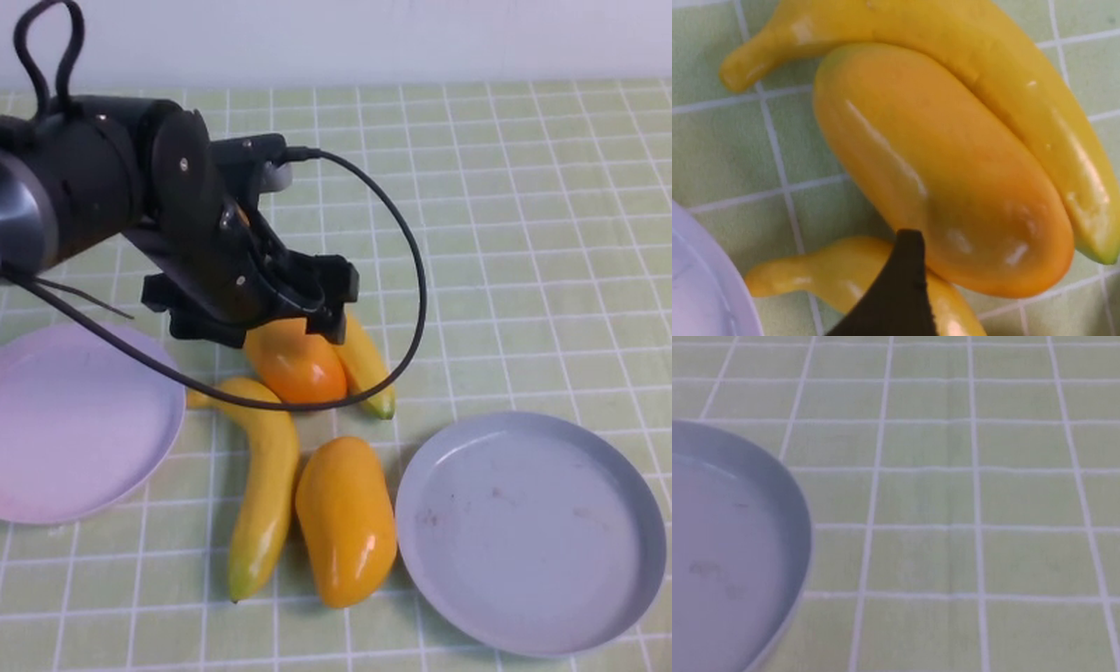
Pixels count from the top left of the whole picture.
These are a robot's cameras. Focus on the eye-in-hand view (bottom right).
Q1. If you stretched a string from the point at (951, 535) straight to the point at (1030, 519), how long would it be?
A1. Around 3.8 cm, point to point.

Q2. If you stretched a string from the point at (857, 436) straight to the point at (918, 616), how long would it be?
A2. Around 12.8 cm, point to point.

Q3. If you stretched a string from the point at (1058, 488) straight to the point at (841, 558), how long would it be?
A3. Around 11.0 cm, point to point.

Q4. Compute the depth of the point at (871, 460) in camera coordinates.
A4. Close to 37.3 cm.

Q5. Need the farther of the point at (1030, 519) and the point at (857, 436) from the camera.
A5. The point at (857, 436), I'd say.

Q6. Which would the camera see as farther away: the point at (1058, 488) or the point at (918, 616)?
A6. That's the point at (1058, 488).

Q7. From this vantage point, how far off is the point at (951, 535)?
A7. 32.9 cm from the camera.

